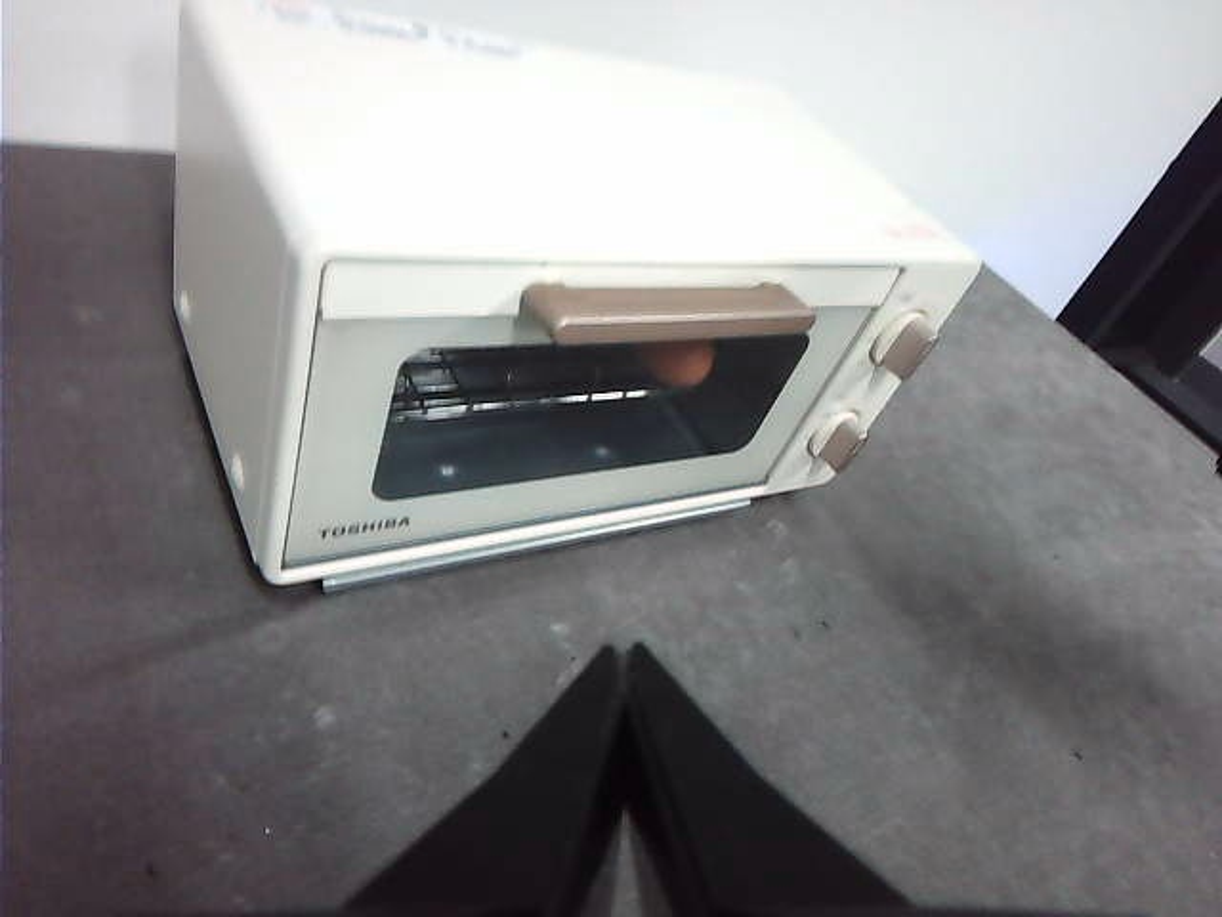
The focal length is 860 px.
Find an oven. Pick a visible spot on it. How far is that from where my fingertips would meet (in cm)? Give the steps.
Where the fingertips would meet: at (632, 668), depth ≈ 12.3 cm
Oven: at (480, 172), depth ≈ 34.4 cm
Ahead = object depth - fingertip depth = 34.4 - 12.3 = 22.1 cm
Right of the fingertips ≈ -5.9 cm
Down from the fingertips ≈ -14.3 cm
Total distance = sqrt(ahead^2 + right^2 + down^2) = sqrt(22.1^2 + (-5.9)^2 + (-14.3)^2) = 27.0 cm
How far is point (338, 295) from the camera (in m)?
0.289
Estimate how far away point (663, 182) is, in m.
0.398
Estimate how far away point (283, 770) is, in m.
0.356
